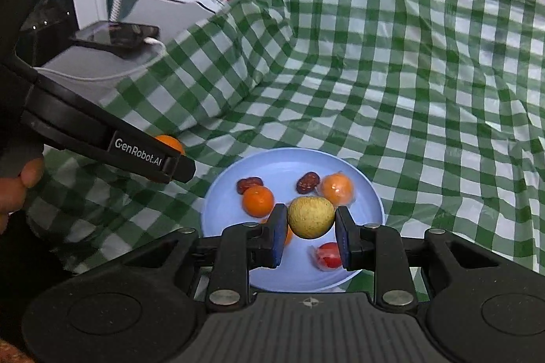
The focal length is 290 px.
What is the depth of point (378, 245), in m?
0.085
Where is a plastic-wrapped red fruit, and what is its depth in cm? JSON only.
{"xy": [326, 257], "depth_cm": 26.9}
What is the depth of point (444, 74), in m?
0.533
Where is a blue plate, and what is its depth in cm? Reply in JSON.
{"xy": [280, 168], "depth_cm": 37.9}
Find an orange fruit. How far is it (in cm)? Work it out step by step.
Position in the image: (258, 202)
Endpoints: (242, 201), (274, 201)
Span in the image = 274 - 242 = 32 px
Actual span ≈ 3.6 cm
Depth = focal length * actual span / span in the image = 290 * 3.6 / 32 = 32.6 cm
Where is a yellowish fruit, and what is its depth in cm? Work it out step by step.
Position in the image: (311, 216)
Endpoints: (311, 196), (311, 239)
Span in the image = 239 - 196 = 43 px
Actual span ≈ 2.0 cm
Depth = focal length * actual span / span in the image = 290 * 2.0 / 43 = 13.5 cm
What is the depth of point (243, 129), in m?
0.453
